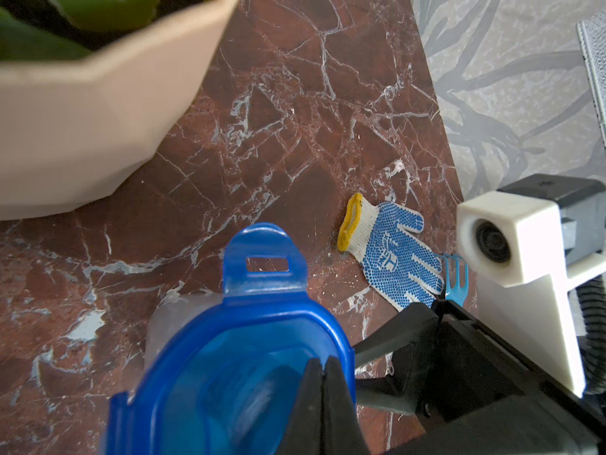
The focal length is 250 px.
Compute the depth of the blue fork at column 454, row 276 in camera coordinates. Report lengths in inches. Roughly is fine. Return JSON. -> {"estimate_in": 16}
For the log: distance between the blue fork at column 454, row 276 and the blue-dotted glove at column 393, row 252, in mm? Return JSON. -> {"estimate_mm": 143}
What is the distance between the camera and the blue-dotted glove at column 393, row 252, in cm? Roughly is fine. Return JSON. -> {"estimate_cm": 34}
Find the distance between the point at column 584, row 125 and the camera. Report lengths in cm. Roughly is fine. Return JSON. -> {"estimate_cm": 38}
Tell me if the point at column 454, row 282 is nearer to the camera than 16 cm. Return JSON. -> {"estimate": false}
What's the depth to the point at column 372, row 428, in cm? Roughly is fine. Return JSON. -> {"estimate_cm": 30}
